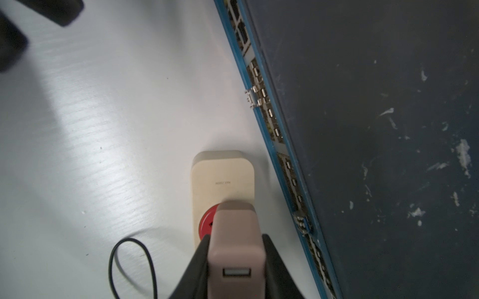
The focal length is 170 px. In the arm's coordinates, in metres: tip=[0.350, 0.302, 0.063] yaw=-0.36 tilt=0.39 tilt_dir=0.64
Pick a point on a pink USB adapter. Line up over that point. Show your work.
Pink USB adapter: pixel (237, 232)
Going straight down, the gripper lands at: (236, 242)
Offset right in the image ≈ -0.002 m
Offset up in the image ≈ 0.014 m
Image right, in the arm's axes = (cos(yaw), sin(yaw)) = (cos(-0.36), sin(-0.36)) = (0.936, -0.352)
Image up, in the arm's axes = (-sin(yaw), cos(yaw)) = (0.352, 0.936)
Move = offset right × image right + offset up × image up = -0.002 × (0.936, -0.352) + 0.014 × (0.352, 0.936) = (0.003, 0.014) m
New position = tip + move = (0.350, 0.302) + (0.003, 0.014) = (0.353, 0.316) m
Distance to move = √(0.003² + 0.014²) = 0.014 m
Lined up to begin with (within 0.02 m)? 0.014 < 0.02, so yes
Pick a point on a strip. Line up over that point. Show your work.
Strip: pixel (221, 175)
Going straight down, the gripper lands at: (236, 242)
Offset right in the image ≈ -0.005 m
Offset up in the image ≈ 0.029 m
Image right, in the arm's axes = (cos(yaw), sin(yaw)) = (cos(-0.36), sin(-0.36)) = (0.936, -0.352)
Image up, in the arm's axes = (-sin(yaw), cos(yaw)) = (0.352, 0.936)
Move = offset right × image right + offset up × image up = -0.005 × (0.936, -0.352) + 0.029 × (0.352, 0.936) = (0.006, 0.029) m
New position = tip + move = (0.350, 0.302) + (0.006, 0.029) = (0.356, 0.331) m
Distance to move = √(0.006² + 0.029²) = 0.030 m
Lined up to begin with (within 0.02 m)? 0.030 ≥ 0.02, so no
